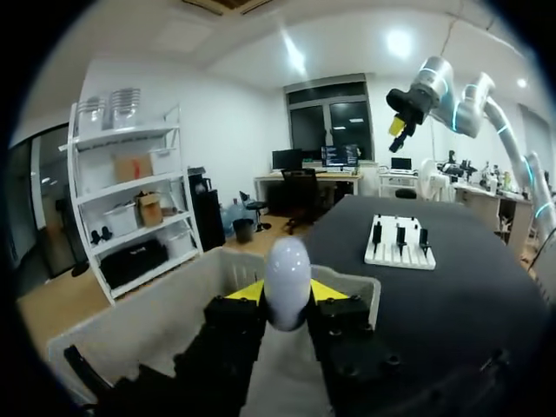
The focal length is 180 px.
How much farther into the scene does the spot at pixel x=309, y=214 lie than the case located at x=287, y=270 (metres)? 2.76 m
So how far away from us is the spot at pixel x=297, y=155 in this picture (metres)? 2.96 m
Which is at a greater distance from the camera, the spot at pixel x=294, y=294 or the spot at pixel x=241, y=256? the spot at pixel x=241, y=256
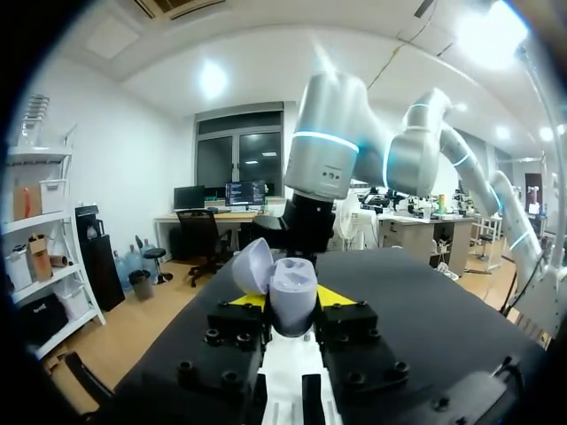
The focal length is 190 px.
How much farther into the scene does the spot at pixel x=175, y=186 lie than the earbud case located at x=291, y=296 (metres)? 2.59 m
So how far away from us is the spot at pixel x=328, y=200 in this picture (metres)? 0.25 m
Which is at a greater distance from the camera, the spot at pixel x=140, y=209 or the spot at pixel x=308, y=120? the spot at pixel x=140, y=209
